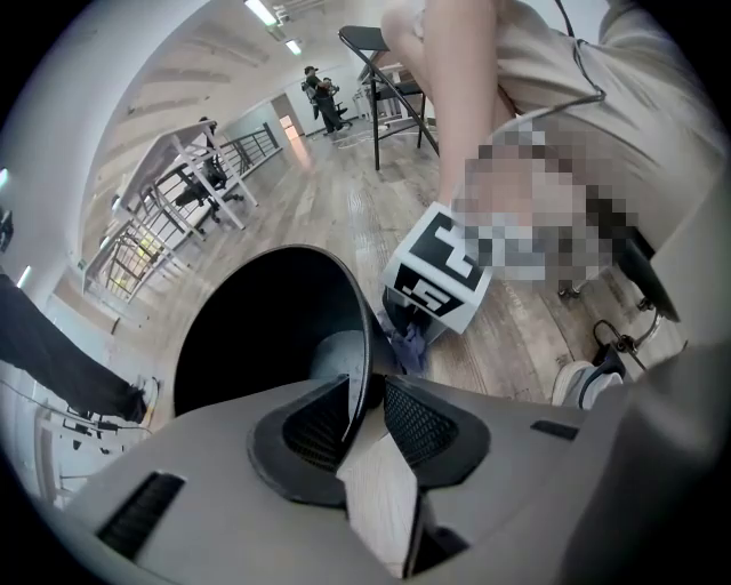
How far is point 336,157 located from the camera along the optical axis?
1.284 meters

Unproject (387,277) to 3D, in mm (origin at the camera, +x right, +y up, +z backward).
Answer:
(18, 13, -147)

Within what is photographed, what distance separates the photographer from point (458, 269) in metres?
0.104

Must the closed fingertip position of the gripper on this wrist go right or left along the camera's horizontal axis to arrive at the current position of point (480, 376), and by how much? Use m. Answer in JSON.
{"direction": "right", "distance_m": 0.192}

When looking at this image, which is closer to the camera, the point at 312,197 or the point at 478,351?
the point at 478,351

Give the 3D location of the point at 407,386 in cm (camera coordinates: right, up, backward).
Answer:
(2.5, -5.7, -9.6)

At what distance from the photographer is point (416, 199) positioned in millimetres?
589

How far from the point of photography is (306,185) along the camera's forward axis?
102.8 cm

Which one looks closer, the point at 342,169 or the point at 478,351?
the point at 478,351

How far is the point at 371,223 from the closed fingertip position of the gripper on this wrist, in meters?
0.549

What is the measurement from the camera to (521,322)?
27.3 centimetres

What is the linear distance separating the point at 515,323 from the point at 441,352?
6.50 inches

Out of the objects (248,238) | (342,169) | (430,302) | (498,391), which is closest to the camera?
(430,302)

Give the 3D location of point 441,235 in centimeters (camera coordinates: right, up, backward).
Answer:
(5.3, 4.0, -11.4)

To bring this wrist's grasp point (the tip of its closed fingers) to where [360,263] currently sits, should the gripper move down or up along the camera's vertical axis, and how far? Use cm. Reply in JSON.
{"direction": "up", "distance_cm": 13.6}

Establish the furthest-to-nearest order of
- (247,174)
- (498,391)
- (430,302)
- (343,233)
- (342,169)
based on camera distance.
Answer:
(247,174)
(342,169)
(343,233)
(498,391)
(430,302)

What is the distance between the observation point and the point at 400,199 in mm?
616

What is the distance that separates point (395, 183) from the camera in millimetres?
704

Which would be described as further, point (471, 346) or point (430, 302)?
point (471, 346)

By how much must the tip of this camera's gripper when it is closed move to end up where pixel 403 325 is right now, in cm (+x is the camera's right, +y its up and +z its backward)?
(4.7, 0.5, -14.1)

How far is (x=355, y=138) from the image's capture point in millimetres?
1637

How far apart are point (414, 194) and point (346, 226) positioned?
0.296 meters

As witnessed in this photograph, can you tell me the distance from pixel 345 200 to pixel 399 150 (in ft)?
2.354

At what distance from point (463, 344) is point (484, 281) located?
24.2 centimetres

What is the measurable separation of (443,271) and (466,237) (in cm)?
3.6

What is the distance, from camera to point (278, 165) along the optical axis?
2095 millimetres

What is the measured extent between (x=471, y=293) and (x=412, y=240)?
5.2 centimetres
